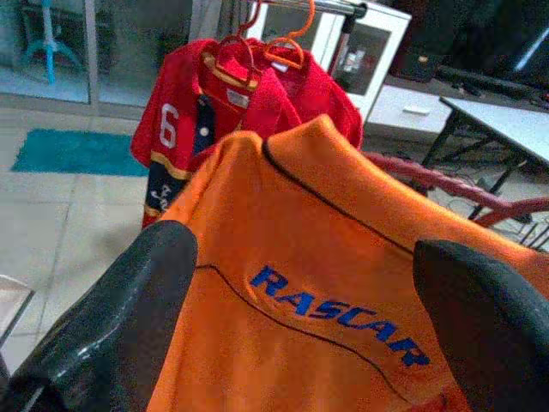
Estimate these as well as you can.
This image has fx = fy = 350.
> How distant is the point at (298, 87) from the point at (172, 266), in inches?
Around 21.5in
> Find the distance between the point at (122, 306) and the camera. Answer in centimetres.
Around 6.2cm
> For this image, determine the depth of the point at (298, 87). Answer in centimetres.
Around 58.4cm
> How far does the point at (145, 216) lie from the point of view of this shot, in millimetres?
Around 742mm
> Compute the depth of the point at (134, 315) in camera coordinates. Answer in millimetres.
Around 64mm
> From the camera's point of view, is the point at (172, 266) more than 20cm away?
No
